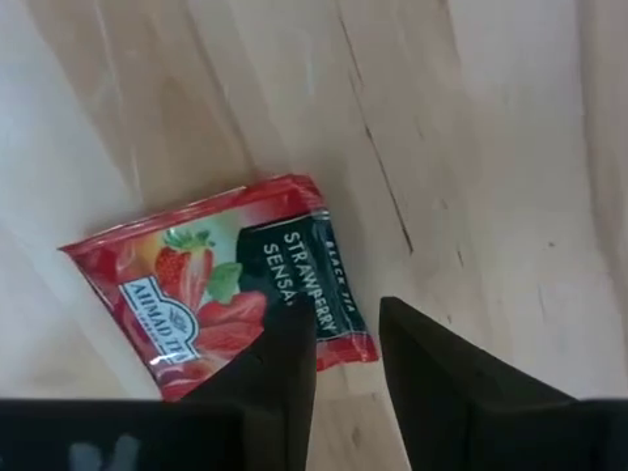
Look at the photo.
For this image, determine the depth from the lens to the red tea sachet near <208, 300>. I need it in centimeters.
Roughly 12.3 centimeters.
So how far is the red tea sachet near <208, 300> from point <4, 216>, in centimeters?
Roughly 6.5 centimeters.
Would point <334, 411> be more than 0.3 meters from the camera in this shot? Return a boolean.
False
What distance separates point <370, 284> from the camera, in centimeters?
Roughly 12.2 centimeters.
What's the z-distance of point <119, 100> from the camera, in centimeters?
Roughly 10.4 centimeters.
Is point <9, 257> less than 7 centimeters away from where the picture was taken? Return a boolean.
False
